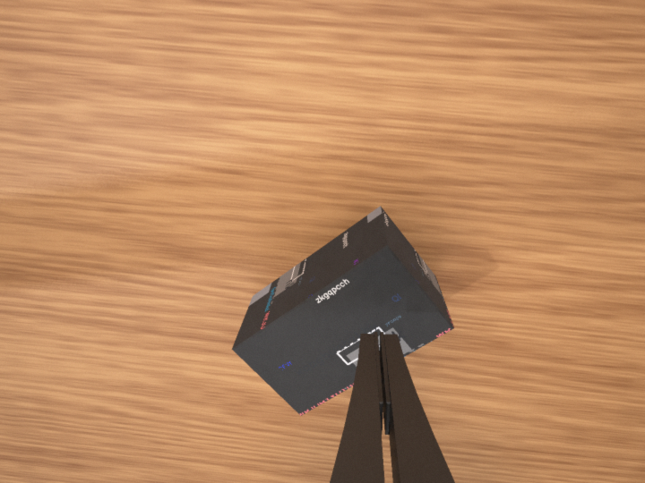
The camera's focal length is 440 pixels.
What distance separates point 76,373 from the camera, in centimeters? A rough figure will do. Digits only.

31

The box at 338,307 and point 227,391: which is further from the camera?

point 227,391

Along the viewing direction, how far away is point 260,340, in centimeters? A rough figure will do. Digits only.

22

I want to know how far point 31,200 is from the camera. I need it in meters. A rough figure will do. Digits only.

0.26

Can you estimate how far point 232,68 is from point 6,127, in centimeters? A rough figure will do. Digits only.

13

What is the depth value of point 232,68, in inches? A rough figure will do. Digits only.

9

